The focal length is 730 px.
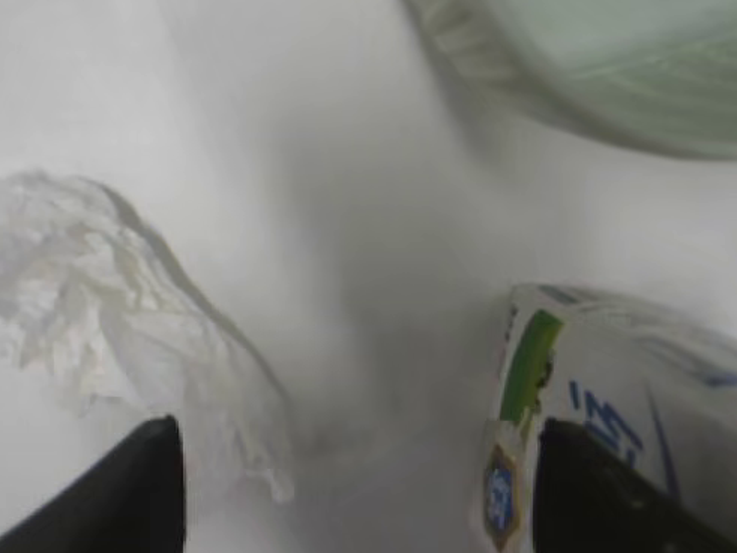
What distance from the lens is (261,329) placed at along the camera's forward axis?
179mm

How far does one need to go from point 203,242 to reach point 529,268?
7.9cm

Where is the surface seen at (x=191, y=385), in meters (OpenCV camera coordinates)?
(-0.037, 0.023, 0.154)

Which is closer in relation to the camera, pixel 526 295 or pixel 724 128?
pixel 724 128

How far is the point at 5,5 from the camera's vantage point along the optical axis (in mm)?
161

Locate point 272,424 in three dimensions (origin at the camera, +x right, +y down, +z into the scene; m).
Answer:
(-0.022, 0.034, 0.167)

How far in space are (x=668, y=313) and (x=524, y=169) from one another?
0.052 m

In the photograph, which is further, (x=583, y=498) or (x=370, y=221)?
(x=370, y=221)

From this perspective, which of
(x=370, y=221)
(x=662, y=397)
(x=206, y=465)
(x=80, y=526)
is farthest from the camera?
(x=370, y=221)

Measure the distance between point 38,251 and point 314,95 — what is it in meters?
0.070

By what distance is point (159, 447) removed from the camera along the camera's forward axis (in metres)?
0.105

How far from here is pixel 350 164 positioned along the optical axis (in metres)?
0.174

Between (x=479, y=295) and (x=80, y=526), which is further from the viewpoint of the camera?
(x=479, y=295)

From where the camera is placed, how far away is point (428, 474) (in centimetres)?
19.0

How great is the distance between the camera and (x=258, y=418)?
6.29 inches

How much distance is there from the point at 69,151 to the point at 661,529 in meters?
0.143

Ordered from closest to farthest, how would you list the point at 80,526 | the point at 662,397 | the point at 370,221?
the point at 80,526 → the point at 662,397 → the point at 370,221

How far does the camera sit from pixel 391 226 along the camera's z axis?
0.177 m

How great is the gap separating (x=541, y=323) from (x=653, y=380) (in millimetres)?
45

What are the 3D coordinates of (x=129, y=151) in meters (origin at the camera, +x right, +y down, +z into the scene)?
(-0.055, -0.029, 0.169)

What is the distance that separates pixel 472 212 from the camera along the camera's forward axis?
0.179 metres

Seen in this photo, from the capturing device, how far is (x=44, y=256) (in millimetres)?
141
